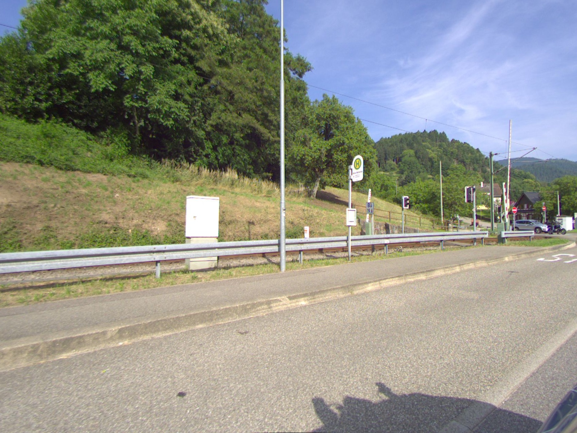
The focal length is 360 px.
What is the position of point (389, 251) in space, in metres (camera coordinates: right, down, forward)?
(4.12, 1.38, 14.54)

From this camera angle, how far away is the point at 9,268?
5.73 meters

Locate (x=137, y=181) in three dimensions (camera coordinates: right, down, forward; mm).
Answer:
(-7884, -1757, 18791)

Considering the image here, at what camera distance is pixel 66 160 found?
18.1 metres

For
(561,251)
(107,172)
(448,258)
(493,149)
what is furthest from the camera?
(493,149)

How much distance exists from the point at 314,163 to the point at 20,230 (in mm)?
21966

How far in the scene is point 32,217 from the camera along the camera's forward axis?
1421 centimetres

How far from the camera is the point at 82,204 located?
51.4 feet

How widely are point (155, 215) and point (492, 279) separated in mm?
13962

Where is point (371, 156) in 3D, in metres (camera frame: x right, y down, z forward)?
(6.89, -4.74, 29.29)

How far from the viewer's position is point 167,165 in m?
25.1

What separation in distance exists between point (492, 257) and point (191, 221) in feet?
31.9

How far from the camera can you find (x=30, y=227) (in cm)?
1393

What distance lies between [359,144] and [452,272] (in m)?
20.0

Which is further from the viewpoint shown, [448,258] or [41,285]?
[448,258]

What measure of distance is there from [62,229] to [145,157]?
33.3 ft

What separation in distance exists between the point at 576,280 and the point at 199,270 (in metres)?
8.95

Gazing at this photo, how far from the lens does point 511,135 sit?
3735 centimetres

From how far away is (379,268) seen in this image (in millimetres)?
9083

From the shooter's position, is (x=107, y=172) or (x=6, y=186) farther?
(x=107, y=172)

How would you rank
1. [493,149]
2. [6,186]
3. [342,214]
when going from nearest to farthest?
[6,186], [342,214], [493,149]

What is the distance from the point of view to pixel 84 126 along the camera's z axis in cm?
2368

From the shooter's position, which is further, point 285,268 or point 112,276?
point 285,268
